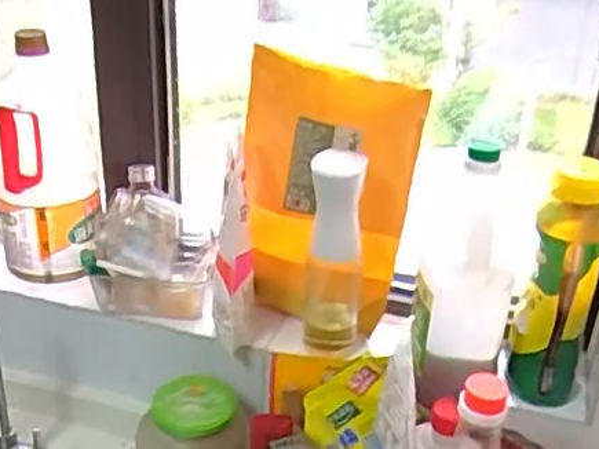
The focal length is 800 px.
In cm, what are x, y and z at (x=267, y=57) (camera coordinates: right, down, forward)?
(-3.1, -16.1, 77.6)

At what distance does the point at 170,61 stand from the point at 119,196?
149mm

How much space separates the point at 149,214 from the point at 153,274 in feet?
0.23

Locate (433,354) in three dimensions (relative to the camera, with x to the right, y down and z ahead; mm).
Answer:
(123, 119, 738)

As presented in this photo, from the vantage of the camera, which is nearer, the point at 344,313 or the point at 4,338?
the point at 344,313

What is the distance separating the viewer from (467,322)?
28.58 inches

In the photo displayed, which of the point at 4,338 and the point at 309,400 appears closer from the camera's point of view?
the point at 309,400

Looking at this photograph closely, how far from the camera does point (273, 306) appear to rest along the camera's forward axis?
35.84 inches

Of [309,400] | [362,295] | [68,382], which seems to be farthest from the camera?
[68,382]

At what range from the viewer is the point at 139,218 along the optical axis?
2.914 ft

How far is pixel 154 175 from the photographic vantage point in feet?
2.92

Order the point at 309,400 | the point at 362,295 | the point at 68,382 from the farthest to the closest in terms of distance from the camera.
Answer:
1. the point at 68,382
2. the point at 362,295
3. the point at 309,400

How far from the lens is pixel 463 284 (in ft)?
2.32

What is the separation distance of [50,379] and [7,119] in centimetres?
31.9

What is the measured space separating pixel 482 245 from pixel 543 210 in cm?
8.6

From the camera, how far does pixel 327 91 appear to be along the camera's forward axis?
0.77 metres

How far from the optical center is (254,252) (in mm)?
822

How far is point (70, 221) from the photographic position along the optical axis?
0.85 meters

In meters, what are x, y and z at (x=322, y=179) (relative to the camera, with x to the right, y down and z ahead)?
(0.021, -0.040, 0.726)

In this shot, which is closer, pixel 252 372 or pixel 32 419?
pixel 252 372

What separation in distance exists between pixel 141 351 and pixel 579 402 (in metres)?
0.47

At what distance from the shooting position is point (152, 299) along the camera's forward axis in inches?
34.53

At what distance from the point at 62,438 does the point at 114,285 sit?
21.2cm
